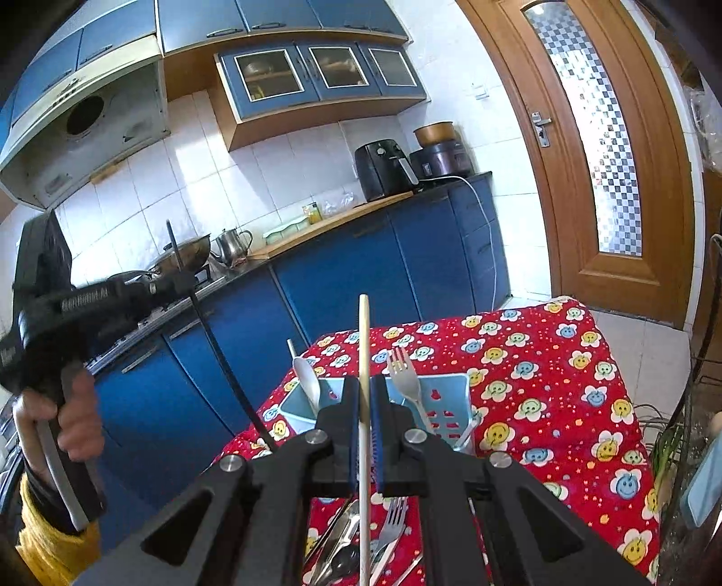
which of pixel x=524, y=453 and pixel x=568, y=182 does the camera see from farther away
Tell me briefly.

My answer is pixel x=568, y=182.

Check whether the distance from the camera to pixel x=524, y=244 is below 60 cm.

No

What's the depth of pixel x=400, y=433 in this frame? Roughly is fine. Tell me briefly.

That's 8 cm.

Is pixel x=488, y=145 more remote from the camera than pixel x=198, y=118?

Yes

